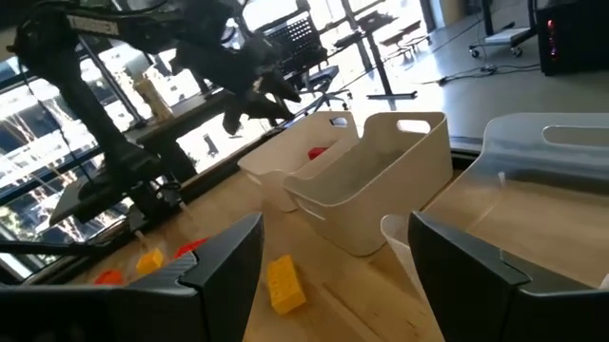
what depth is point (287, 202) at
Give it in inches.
19.0
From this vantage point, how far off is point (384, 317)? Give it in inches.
10.6
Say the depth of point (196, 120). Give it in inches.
43.7
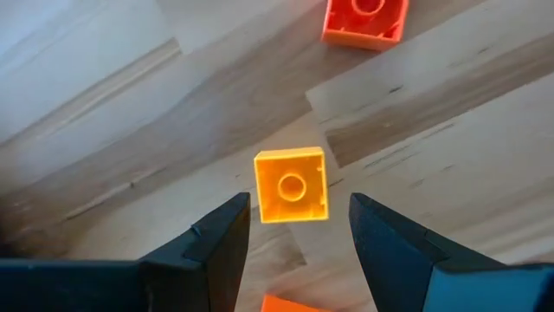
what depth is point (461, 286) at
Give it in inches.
2.1
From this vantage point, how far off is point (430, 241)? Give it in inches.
2.7
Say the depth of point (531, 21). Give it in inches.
5.0
